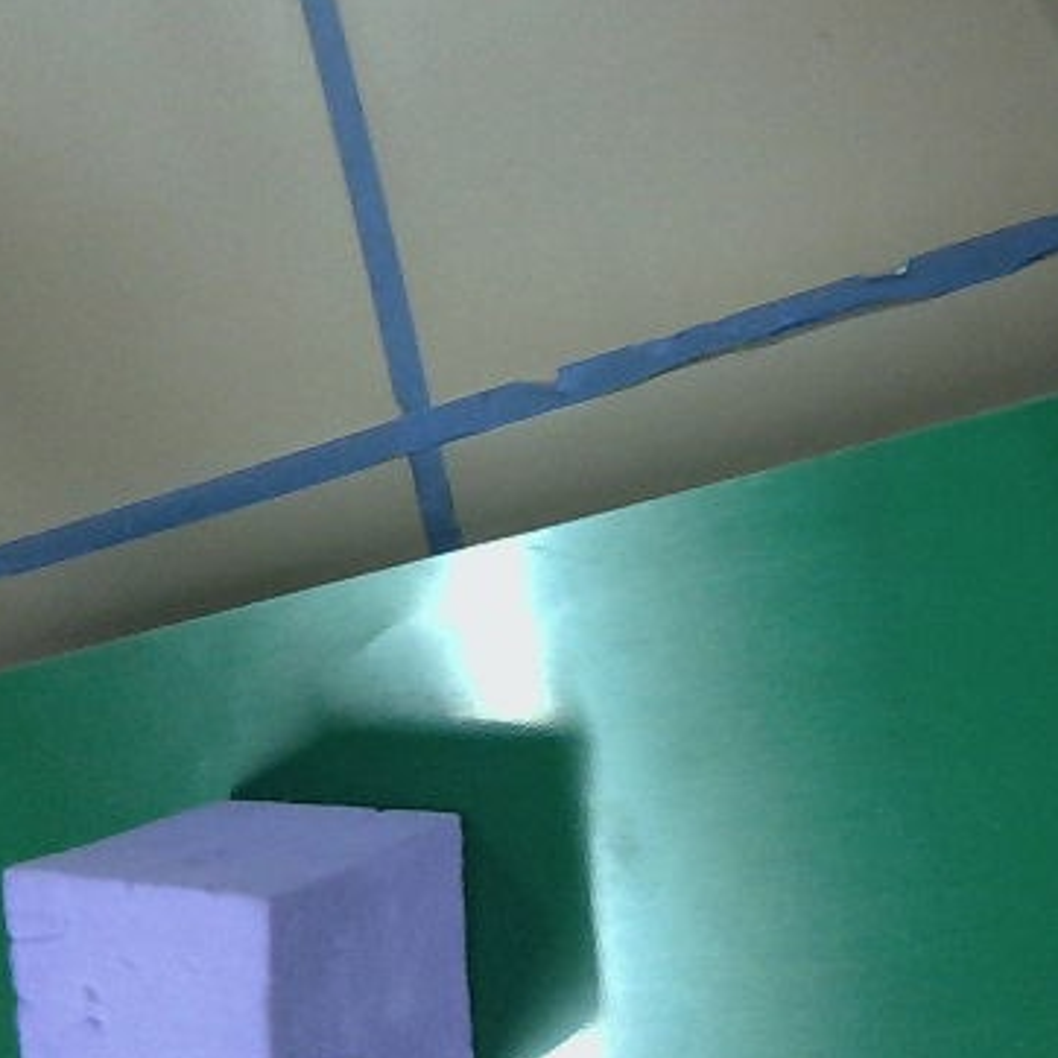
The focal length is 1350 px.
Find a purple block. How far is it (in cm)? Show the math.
Location: (220, 951)
Edge pixels: (22, 1033), (465, 993)
Span in pixels = sqrt((465 - 22)^2 + (1033 - 993)^2) = 445 px
True span: about 7.9 cm
Depth = focal length * true span / span in pixels = 1350 * 7.9 / 445 = 24.0 cm
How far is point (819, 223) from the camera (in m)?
0.306
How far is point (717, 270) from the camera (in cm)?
31.6
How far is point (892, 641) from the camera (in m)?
0.238
